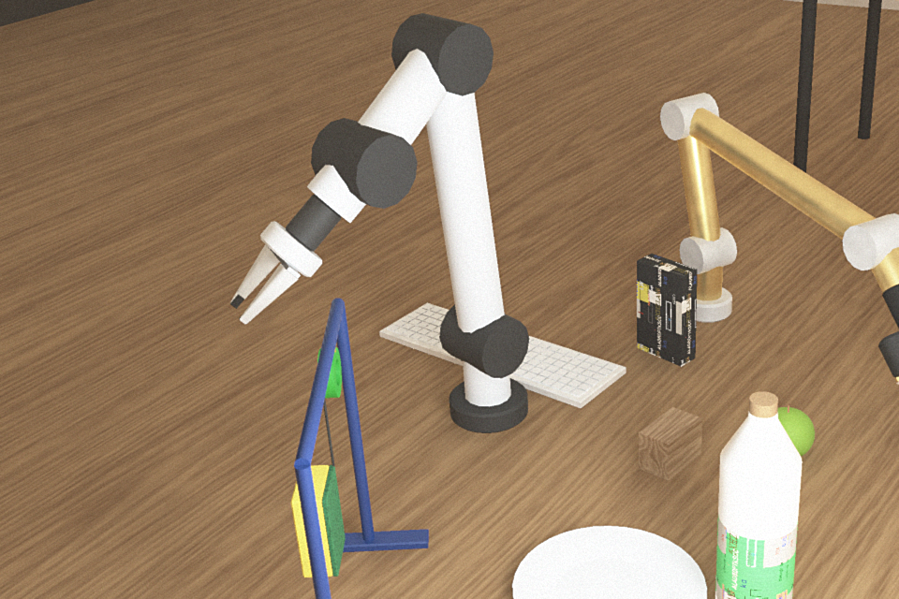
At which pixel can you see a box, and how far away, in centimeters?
(666, 309), 194.4 centimeters

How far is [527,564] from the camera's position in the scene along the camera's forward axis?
5.009 feet

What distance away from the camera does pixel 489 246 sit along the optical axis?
171.9 centimetres

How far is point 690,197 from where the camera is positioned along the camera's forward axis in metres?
2.04

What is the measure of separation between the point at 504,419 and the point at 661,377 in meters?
0.29

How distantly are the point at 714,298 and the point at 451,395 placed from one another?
53.0 cm

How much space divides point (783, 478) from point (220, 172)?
1982 millimetres

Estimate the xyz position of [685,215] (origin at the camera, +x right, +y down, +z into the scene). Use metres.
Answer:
(0.496, -0.177, 2.515)

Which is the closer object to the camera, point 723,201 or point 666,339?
point 666,339

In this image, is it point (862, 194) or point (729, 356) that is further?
point (862, 194)

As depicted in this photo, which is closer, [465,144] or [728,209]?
[465,144]

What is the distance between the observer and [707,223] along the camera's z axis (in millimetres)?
2037

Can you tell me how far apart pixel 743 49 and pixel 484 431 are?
2.17m

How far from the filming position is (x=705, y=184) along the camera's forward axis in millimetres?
2021

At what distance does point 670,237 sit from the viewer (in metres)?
2.42

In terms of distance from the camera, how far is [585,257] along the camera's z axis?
2367 millimetres

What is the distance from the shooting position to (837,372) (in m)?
1.92

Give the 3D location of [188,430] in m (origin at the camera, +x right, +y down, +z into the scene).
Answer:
(-0.417, 0.209, 1.906)
